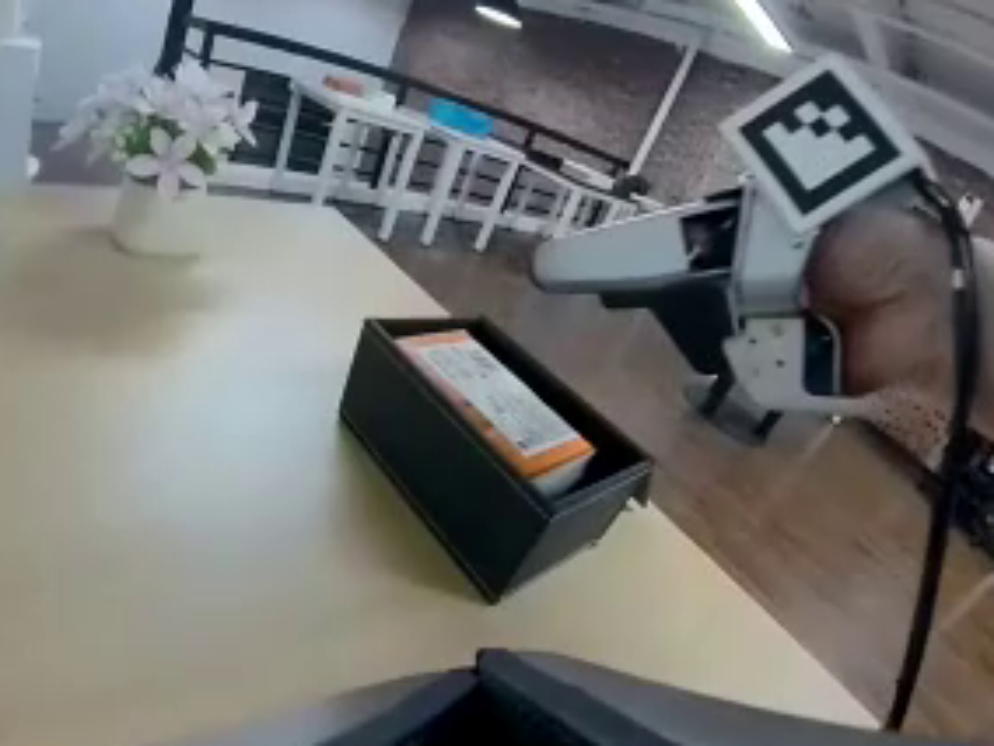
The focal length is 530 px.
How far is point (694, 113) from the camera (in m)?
4.474
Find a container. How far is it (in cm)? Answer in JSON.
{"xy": [456, 495], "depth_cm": 33.6}
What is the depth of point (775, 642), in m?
0.389
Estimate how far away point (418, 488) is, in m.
0.365
